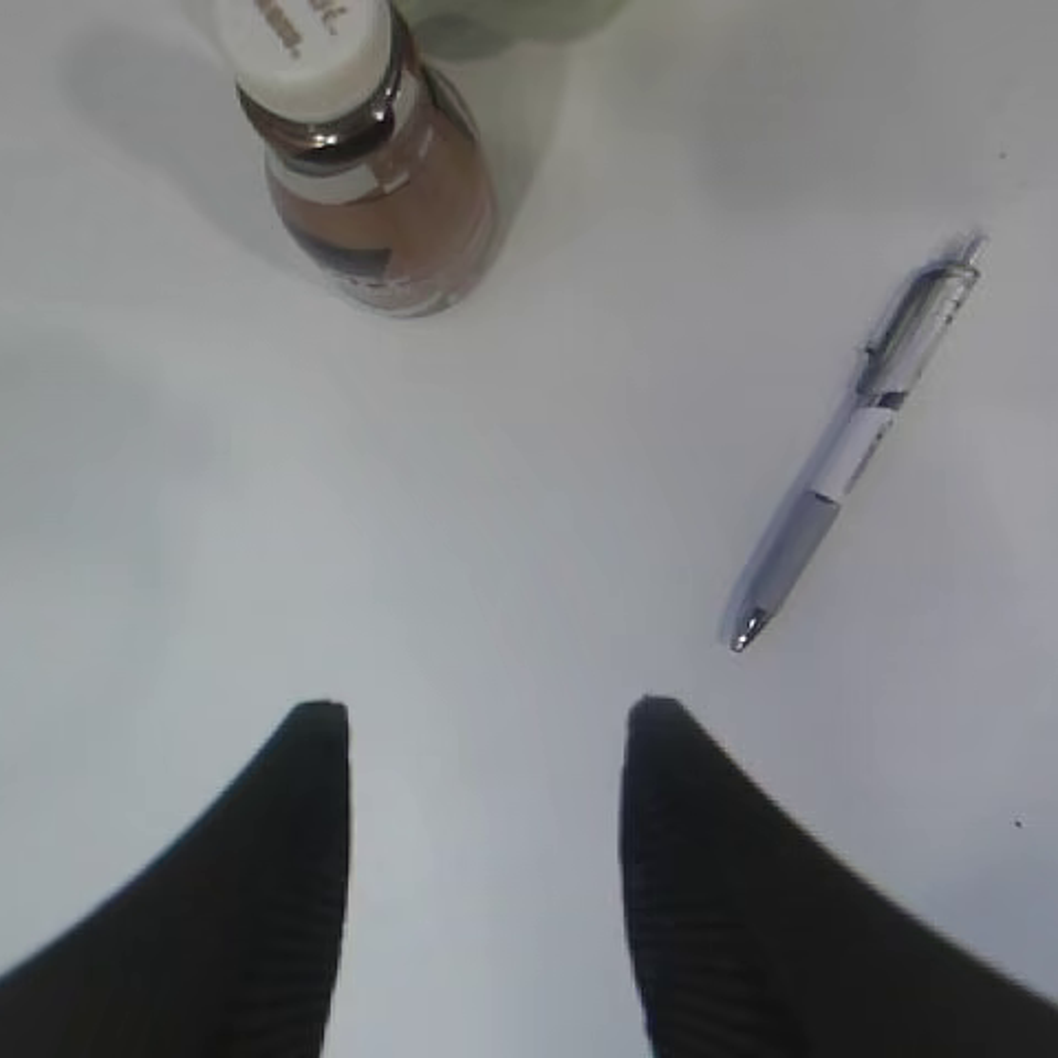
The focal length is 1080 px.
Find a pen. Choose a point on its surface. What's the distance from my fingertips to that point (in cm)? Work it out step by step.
Where the fingertips would meet: pixel (484, 778), depth ≈ 12.0 cm
Pen: pixel (940, 287), depth ≈ 33.7 cm
Ahead = object depth - fingertip depth = 33.7 - 12.0 = 21.7 cm
Right of the fingertips ≈ 14.4 cm
Down from the fingertips ≈ -9.5 cm
Straight-line distance = sqrt(ahead^2 + right^2 + down^2) = sqrt(21.7^2 + 14.4^2 + (-9.5)^2) = 27.7 cm
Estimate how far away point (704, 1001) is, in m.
0.088
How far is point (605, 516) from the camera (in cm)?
35.4
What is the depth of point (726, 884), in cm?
8.2
